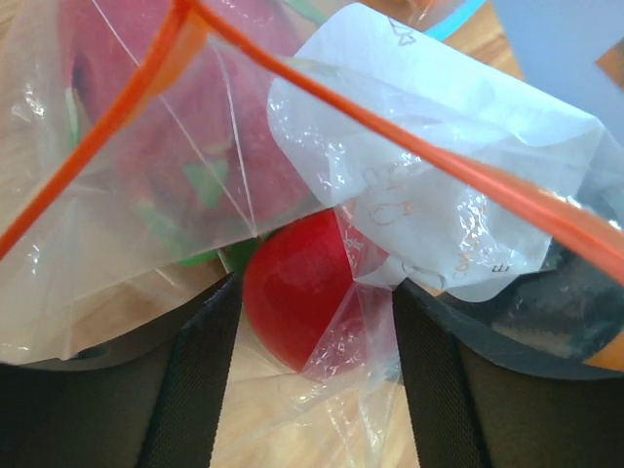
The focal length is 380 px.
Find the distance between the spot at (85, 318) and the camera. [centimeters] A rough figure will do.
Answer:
17 cm.
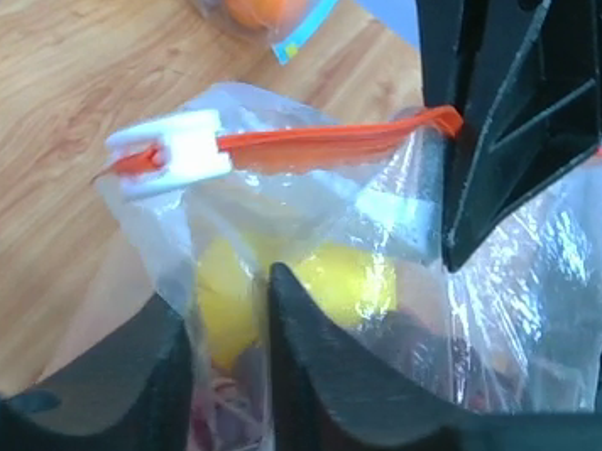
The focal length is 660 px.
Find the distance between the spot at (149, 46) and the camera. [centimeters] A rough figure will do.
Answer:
53 cm.
